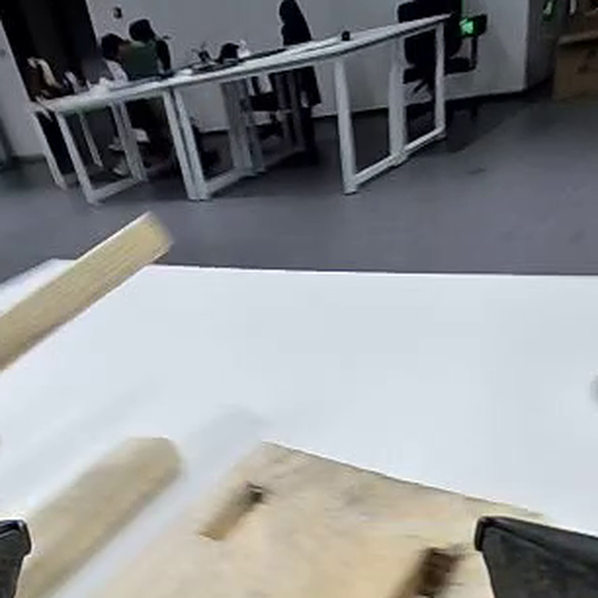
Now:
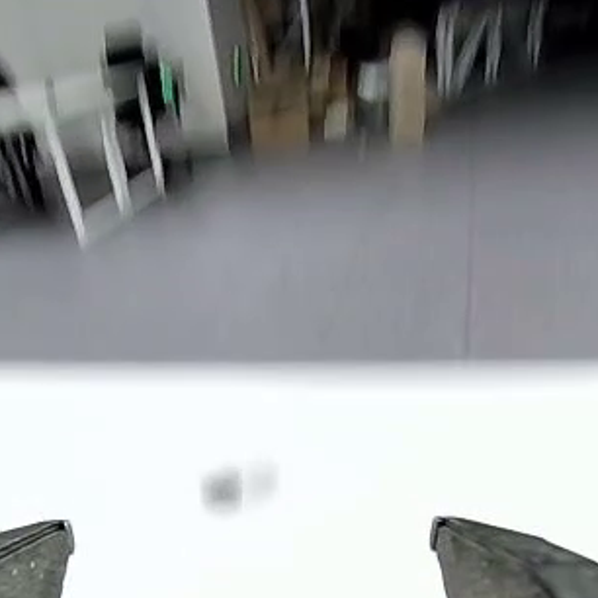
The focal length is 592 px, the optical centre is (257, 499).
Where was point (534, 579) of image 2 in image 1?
on the gripper
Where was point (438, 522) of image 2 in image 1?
on the gripper
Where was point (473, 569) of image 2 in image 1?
on the gripper
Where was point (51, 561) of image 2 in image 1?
on the gripper
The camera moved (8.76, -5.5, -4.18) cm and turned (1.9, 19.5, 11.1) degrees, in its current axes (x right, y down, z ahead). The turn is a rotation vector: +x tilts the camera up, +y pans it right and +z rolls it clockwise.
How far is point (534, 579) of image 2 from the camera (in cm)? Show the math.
Same point in image 1: it moves with the camera, so can't triangulate
Depth ≈ 7.0 cm
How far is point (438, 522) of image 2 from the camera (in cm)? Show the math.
Same point in image 1: it moves with the camera, so can't triangulate
Depth ≈ 10.5 cm
